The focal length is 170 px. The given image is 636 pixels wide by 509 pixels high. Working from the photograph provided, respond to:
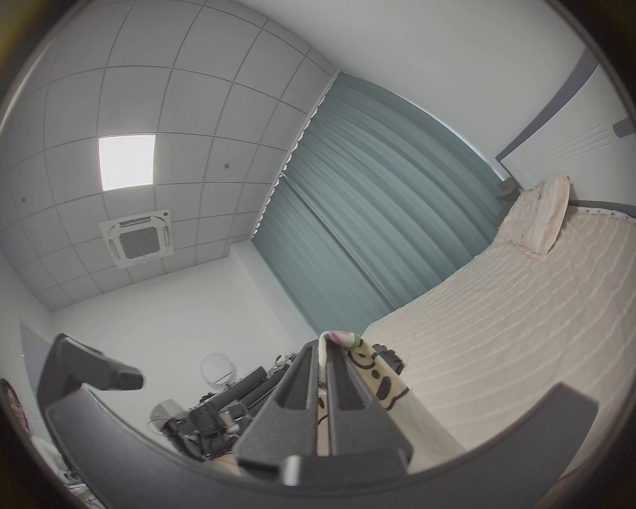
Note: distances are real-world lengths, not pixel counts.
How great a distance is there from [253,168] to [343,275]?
1.948m

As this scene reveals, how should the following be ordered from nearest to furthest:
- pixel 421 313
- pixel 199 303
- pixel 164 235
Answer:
pixel 421 313, pixel 164 235, pixel 199 303

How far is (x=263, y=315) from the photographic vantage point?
3.001 m

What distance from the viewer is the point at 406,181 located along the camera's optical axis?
154.4 cm

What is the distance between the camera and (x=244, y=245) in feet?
10.974

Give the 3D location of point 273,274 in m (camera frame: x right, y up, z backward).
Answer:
(-0.852, -0.381, -3.264)

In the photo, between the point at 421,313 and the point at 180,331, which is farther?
the point at 180,331

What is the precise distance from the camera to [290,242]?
2.775m

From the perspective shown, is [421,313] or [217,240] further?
[217,240]

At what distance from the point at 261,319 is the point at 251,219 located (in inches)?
72.83

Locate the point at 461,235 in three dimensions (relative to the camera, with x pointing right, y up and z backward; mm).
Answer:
(1376, 182, -1337)

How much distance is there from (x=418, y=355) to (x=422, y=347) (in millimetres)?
58

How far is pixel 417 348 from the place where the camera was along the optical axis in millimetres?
783

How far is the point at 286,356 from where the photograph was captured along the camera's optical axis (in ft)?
8.671

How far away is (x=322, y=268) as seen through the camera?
248.1 cm

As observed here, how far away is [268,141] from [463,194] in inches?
91.22

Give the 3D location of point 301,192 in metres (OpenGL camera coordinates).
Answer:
(-0.233, 0.908, -2.397)

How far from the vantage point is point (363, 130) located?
5.388 feet

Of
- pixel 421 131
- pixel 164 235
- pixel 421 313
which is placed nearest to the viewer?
pixel 421 313

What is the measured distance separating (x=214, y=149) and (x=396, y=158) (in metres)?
1.980

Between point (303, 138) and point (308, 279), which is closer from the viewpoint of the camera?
point (303, 138)

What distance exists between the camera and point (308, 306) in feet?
9.335

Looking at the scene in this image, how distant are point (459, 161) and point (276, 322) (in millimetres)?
3284
